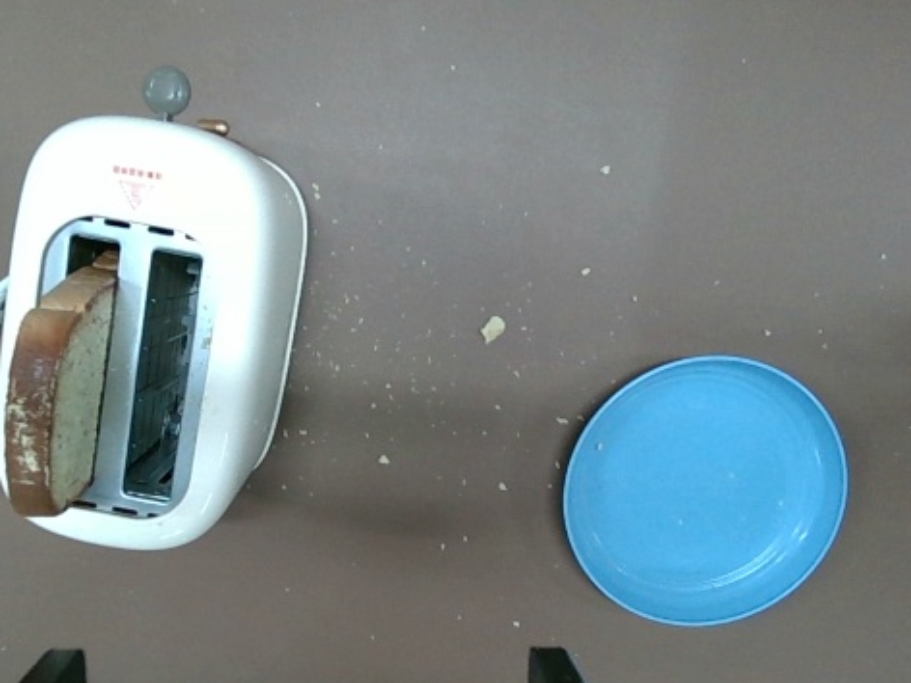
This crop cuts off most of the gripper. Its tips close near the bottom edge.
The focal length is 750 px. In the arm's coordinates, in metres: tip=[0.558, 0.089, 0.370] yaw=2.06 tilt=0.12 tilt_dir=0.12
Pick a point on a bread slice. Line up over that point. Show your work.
Bread slice: pixel (56, 371)
Going straight down, the gripper lands at: (365, 364)
Gap right in the picture ≈ -0.118 m
Gap up in the picture ≈ 0.039 m
Picture right, in the arm's axes = (cos(yaw), sin(yaw)) = (cos(2.06), sin(2.06)) = (-0.470, 0.883)
Picture up, in the arm's axes = (-sin(yaw), cos(yaw)) = (-0.883, -0.470)
Move = gap right × picture right + gap up × picture up = -0.118 × (-0.470, 0.883) + 0.039 × (-0.883, -0.470) = (0.021, -0.123) m
Target = tip + move = (0.558, 0.089) + (0.021, -0.123) = (0.579, -0.034) m
Length of the move = √(0.021² + (-0.123)²) = 0.125 m
Lined up before moving (within 0.02 m)? 0.125 ≥ 0.02, so no
